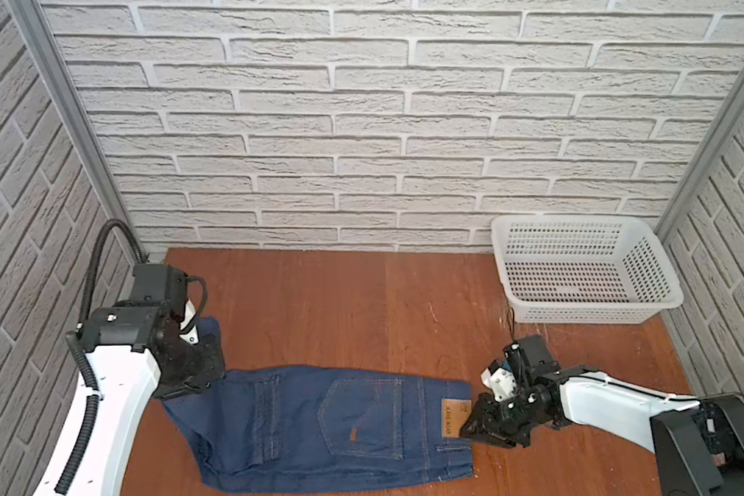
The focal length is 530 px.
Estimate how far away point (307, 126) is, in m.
1.030
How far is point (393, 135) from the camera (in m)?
1.048
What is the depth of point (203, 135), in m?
1.044
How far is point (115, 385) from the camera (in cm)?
49.2
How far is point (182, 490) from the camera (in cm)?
89.0
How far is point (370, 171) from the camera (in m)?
1.108
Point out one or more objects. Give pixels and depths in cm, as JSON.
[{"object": "white plastic laundry basket", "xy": [557, 269], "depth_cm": 123.0}]
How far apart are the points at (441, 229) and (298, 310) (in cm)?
37.9
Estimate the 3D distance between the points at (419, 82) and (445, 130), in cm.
11.6
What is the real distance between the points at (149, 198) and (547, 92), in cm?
84.2
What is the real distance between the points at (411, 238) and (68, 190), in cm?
70.9
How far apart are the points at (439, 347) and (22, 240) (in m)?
0.763
